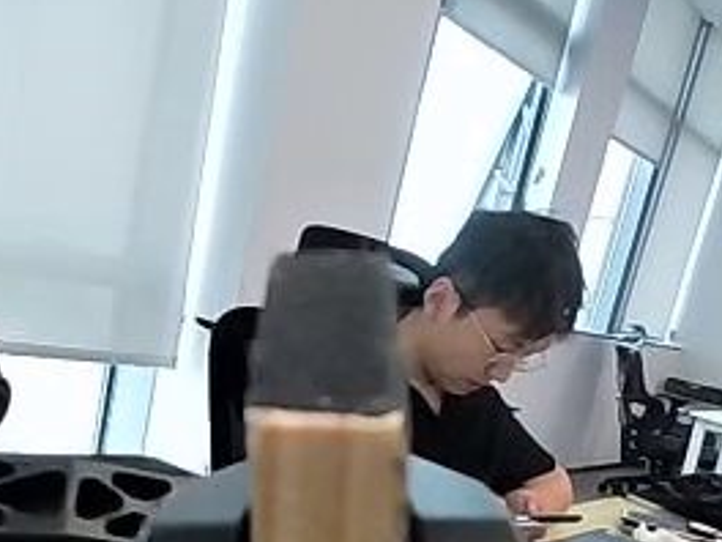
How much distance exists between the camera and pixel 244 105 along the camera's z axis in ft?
5.83

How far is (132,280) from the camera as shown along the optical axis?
1898 mm

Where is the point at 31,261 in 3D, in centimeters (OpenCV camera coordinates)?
(-68.7, -1.8, 173.8)

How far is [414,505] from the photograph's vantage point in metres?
0.08

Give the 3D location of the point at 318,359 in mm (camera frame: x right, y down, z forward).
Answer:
(-4, 8, 73)

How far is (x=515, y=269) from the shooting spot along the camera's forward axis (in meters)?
1.11

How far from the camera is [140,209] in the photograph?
6.180 ft

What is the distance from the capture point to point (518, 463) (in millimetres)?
1284

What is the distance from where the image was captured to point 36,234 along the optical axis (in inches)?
68.25

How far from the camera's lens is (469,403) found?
1.25 metres

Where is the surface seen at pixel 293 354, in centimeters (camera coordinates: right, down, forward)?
(-0.6, 0.7, 7.4)

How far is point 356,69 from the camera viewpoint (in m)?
1.87
